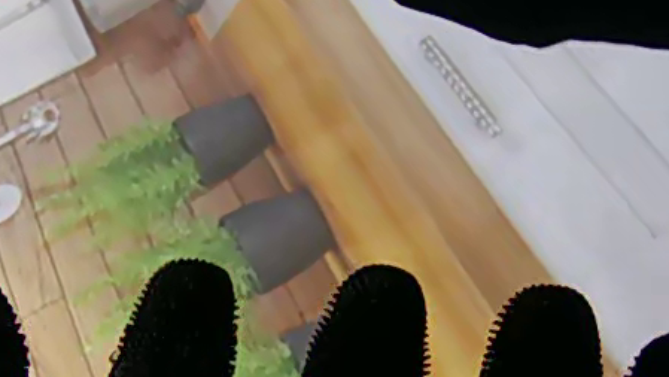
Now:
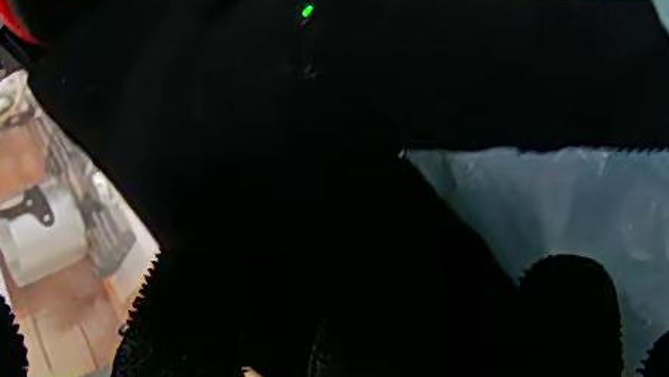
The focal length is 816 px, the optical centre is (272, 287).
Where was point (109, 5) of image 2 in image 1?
out of view
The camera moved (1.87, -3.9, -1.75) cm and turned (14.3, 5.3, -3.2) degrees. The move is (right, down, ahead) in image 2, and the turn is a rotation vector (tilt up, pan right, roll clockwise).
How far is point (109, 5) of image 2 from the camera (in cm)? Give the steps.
In image 1: out of view, so can't triangulate
Depth by eye ~ 16.2 cm
